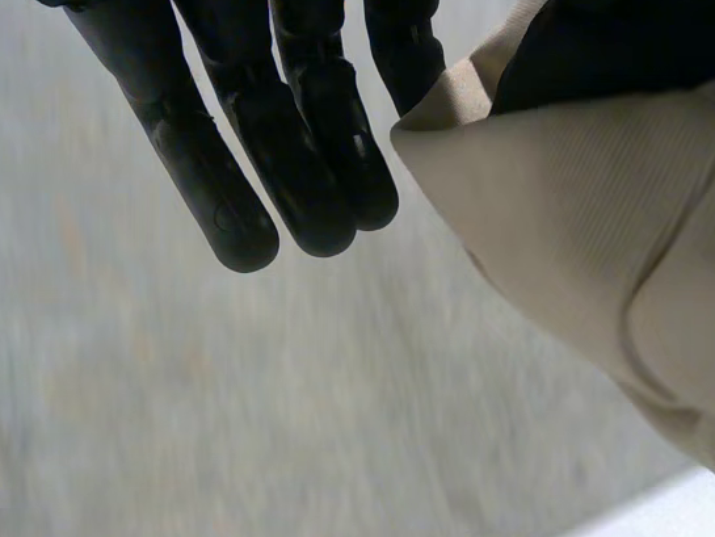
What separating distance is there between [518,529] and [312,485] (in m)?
0.30

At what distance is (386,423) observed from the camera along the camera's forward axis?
2.299ft

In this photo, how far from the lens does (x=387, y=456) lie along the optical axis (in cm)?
69.4

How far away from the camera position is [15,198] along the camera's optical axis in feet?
2.13

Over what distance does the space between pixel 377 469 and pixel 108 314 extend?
0.40 metres

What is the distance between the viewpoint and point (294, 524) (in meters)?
0.66

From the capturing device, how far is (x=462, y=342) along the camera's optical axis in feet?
2.42

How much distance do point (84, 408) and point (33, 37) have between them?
479 millimetres

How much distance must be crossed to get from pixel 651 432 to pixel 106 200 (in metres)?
0.85

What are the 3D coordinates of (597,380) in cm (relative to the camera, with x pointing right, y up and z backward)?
(36.8, -17.1, -77.1)

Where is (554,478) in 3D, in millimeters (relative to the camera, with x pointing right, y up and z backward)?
(286, -305, -734)

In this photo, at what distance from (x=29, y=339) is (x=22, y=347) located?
0.44 inches

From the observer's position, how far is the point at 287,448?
671mm

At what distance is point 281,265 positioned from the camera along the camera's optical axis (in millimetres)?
704

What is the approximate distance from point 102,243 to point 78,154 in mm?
121

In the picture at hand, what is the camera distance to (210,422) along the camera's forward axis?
658 millimetres

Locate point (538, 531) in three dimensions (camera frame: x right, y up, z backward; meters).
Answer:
(0.256, -0.372, -0.718)

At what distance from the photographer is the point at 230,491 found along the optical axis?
650 millimetres
